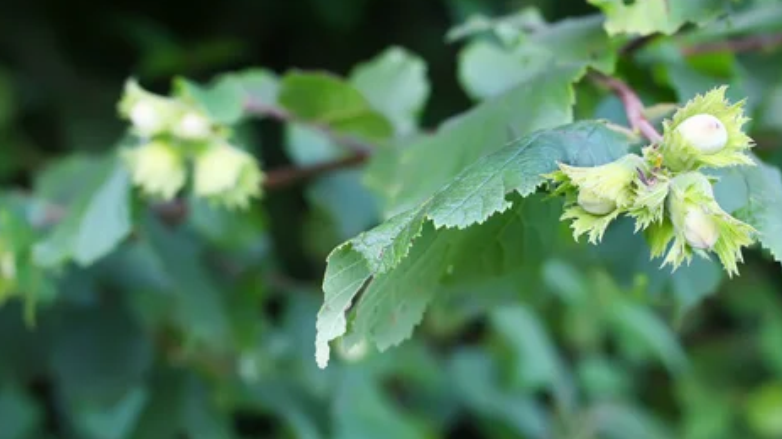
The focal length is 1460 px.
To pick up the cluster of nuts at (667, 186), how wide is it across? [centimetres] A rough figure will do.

Somewhere near 5 centimeters.

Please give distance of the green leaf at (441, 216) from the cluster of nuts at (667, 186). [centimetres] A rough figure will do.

I get 5 centimeters.

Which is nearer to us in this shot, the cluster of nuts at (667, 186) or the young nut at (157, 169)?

The cluster of nuts is nearer the lens.

